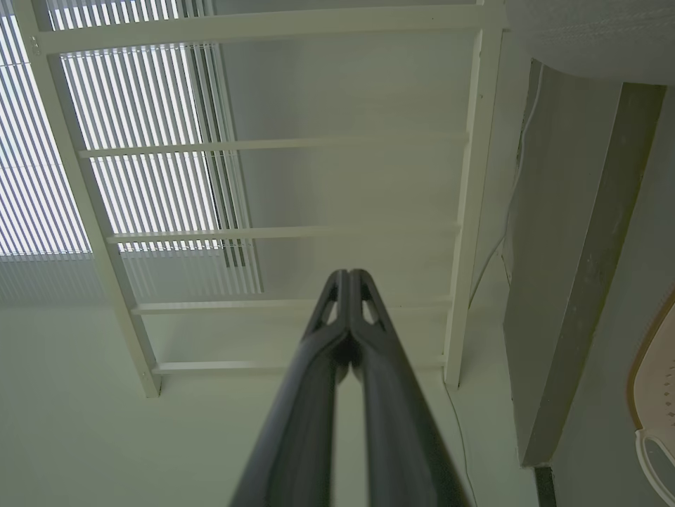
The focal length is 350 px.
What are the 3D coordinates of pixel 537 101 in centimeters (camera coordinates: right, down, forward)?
(44.9, -34.0, 74.7)

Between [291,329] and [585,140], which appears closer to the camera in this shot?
[585,140]

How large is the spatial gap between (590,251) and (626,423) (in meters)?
0.324

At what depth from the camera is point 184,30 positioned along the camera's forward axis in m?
0.624

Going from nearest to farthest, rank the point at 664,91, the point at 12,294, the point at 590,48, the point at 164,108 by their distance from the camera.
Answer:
1. the point at 590,48
2. the point at 664,91
3. the point at 164,108
4. the point at 12,294

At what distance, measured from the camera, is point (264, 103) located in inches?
35.93

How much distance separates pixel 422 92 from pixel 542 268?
529mm

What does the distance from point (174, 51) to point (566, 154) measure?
2.780 feet

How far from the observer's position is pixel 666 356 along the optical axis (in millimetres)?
400

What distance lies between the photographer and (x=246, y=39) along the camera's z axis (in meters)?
0.630

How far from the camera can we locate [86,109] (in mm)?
761

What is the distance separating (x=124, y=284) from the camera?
2.827 feet

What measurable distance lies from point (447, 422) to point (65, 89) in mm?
1180

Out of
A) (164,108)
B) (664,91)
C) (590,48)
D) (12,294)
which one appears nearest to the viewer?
(590,48)

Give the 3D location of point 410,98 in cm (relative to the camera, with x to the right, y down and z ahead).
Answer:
(19.3, -40.8, 89.3)

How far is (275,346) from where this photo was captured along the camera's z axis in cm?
100.1

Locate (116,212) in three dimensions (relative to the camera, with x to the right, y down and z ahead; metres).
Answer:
(-0.555, -0.104, 0.848)

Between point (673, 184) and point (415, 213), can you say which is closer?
point (673, 184)

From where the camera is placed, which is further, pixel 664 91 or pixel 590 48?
pixel 664 91

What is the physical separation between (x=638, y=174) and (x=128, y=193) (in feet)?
3.531

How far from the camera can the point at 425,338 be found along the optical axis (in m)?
0.969

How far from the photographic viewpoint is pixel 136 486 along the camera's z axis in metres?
0.887

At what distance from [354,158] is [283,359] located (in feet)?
1.979
